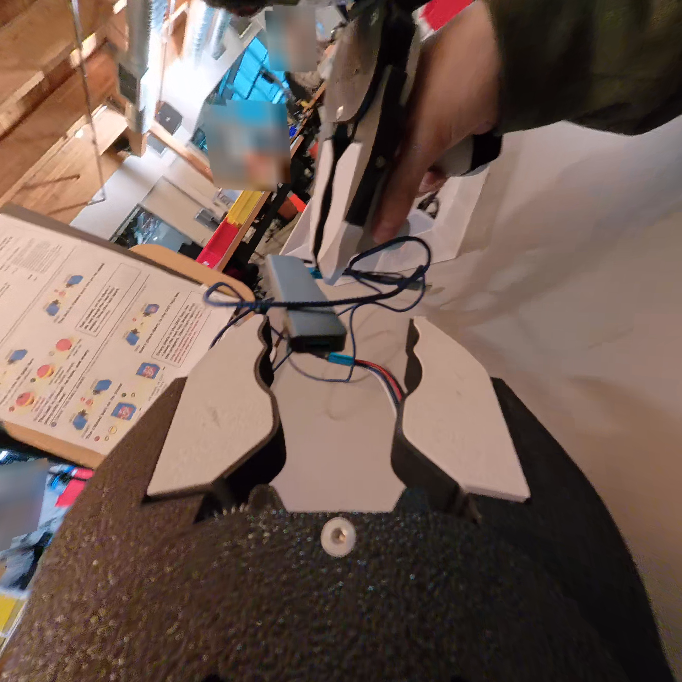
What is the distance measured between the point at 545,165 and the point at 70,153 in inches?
282.52

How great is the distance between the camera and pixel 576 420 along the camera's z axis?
165 mm

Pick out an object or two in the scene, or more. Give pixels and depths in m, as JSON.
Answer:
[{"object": "hub", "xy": [296, 283], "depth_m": 0.182}]

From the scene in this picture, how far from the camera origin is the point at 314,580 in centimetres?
4.4

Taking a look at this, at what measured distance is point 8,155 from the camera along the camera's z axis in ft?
12.48

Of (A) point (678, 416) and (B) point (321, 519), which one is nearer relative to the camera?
(B) point (321, 519)

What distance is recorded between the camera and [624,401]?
0.503 ft

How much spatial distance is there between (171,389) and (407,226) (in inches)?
6.99

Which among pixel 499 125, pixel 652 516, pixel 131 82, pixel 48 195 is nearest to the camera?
pixel 652 516

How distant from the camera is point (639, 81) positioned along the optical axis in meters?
0.14

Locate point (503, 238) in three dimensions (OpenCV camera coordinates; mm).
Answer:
(155, -98, 273)

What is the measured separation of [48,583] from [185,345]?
455 mm

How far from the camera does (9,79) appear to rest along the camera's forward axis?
118.30 inches

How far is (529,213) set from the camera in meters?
0.26

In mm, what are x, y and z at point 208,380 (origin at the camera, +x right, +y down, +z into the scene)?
(-41, 12, 87)

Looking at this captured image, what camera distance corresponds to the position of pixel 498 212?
295 mm

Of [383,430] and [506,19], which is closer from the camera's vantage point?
[506,19]

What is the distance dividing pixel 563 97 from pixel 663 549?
0.724 ft
